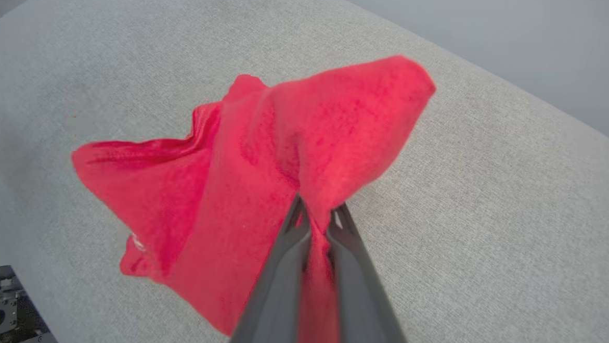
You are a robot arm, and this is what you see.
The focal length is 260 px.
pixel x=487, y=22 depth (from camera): 0.413m
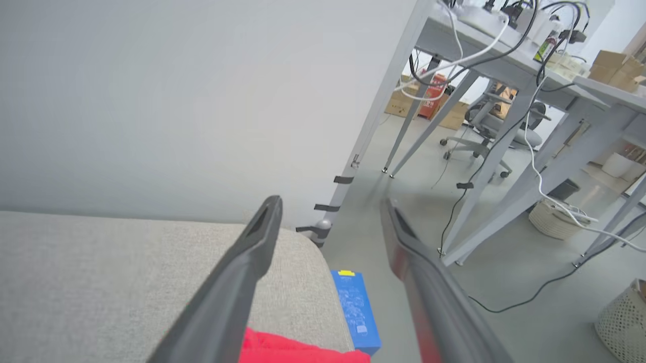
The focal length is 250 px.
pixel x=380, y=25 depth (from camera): 0.411m
